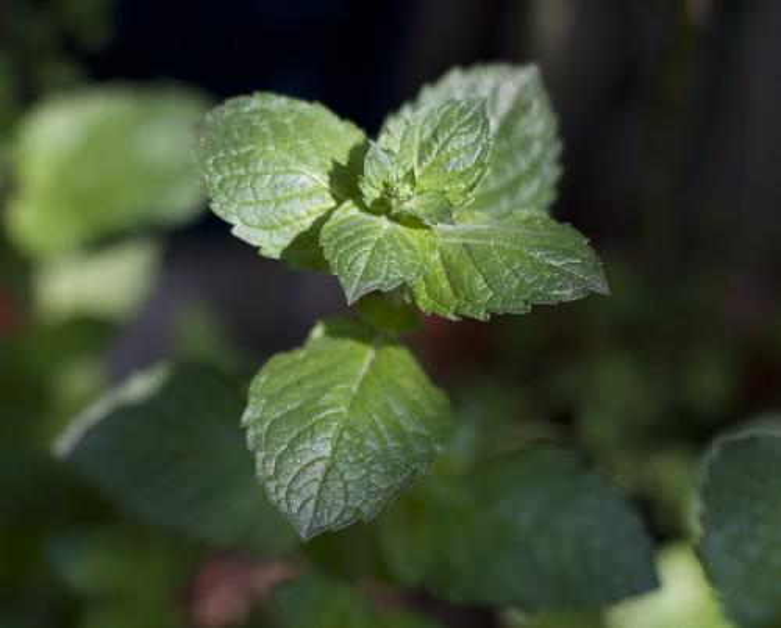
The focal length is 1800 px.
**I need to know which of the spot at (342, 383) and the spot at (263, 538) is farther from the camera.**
the spot at (263, 538)

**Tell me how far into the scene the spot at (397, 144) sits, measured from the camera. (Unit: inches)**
12.2 in

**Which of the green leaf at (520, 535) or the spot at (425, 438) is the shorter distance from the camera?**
the spot at (425, 438)

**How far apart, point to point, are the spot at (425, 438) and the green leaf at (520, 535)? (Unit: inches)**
2.2 in

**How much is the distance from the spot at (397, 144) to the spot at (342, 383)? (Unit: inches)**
1.7 in

